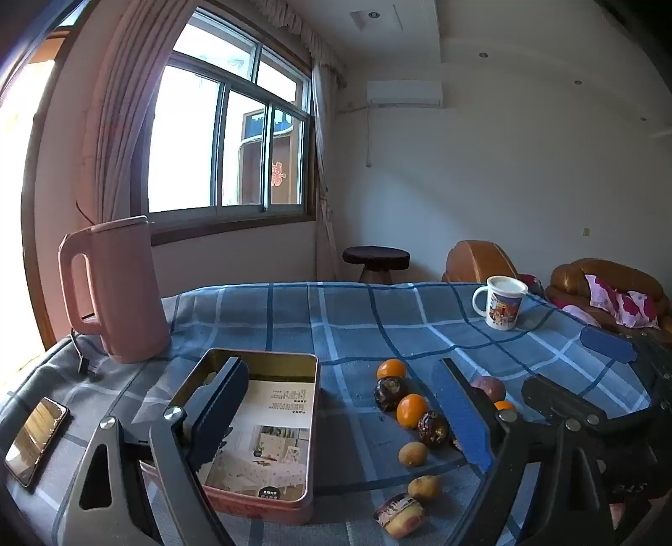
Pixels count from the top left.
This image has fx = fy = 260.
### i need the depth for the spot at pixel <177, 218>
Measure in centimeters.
113.7

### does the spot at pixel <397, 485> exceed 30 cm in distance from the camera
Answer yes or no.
no

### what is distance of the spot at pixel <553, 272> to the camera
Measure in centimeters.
192.9

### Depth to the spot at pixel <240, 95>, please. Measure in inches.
52.8

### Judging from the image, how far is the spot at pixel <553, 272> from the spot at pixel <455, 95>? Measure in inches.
81.6

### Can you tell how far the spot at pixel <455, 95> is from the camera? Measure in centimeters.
190.0

